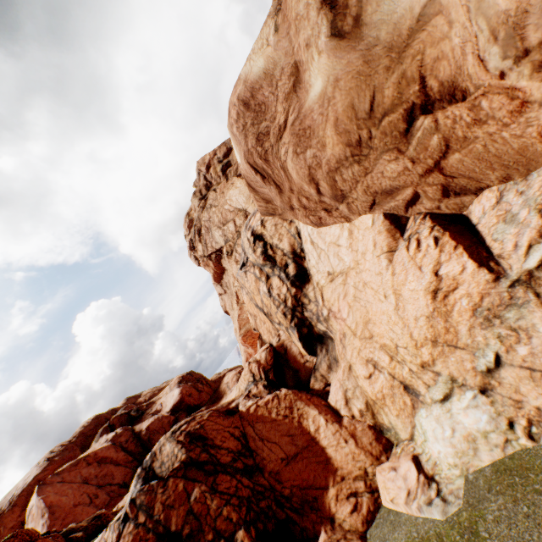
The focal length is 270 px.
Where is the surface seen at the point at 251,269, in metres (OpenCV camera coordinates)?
(-1.20, -0.08, 16.33)

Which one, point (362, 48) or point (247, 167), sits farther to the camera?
point (247, 167)

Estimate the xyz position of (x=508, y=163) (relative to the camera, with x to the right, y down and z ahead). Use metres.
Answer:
(5.33, -2.40, 6.08)

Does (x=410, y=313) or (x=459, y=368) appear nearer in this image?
(x=459, y=368)

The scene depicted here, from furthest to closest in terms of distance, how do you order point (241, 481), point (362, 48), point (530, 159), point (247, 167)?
point (247, 167) → point (241, 481) → point (362, 48) → point (530, 159)

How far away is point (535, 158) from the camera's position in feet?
19.0

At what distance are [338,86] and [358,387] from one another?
32.1ft

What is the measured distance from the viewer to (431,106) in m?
6.30

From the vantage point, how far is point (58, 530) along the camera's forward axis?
11.6 m

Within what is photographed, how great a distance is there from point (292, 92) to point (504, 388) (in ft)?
35.1

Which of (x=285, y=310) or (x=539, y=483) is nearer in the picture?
(x=539, y=483)

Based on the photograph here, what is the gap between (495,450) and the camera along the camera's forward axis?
18.0 ft

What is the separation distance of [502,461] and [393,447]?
10.3ft

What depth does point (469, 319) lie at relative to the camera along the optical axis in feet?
20.5

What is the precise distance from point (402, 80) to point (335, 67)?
2.13 meters

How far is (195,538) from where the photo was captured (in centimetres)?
769

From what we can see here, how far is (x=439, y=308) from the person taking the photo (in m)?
6.83

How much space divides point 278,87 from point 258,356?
1222 cm

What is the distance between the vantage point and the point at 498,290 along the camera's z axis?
5.81 m

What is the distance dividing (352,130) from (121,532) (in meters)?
14.1

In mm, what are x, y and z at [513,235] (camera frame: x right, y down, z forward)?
(5253, -761, 5867)

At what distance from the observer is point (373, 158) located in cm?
804

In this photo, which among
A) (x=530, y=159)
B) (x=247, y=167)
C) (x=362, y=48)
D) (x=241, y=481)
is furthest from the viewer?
(x=247, y=167)
